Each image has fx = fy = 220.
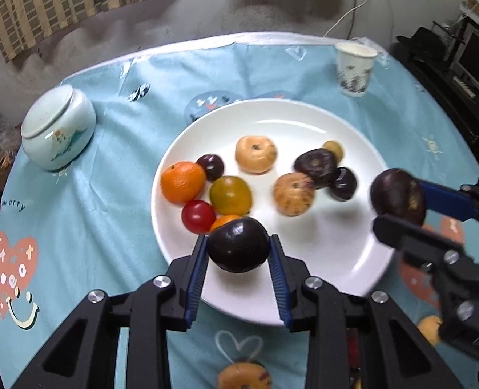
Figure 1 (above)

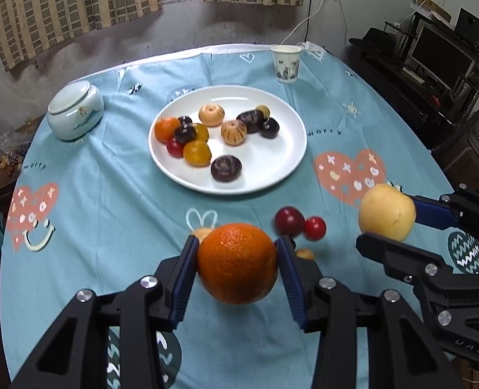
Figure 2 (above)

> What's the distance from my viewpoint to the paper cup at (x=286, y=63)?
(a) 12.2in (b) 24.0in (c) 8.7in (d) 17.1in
(d)
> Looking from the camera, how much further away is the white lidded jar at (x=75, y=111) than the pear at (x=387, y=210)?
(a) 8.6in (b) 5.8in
(a)
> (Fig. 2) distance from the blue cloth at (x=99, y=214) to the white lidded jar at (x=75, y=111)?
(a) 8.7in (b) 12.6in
(a)
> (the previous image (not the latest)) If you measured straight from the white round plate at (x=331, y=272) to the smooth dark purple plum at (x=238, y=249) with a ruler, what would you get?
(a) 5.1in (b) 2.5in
(a)
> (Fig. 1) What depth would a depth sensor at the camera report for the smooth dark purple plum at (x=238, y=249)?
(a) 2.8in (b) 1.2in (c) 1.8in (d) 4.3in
(d)
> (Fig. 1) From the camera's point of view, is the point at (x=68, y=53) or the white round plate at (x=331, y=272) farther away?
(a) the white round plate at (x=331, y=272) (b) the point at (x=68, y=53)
(b)
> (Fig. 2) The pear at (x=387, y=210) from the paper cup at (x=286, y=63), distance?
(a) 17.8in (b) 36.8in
(a)
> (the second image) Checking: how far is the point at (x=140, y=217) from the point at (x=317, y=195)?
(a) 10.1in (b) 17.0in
(a)
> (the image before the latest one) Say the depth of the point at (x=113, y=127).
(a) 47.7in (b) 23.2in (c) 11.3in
(c)
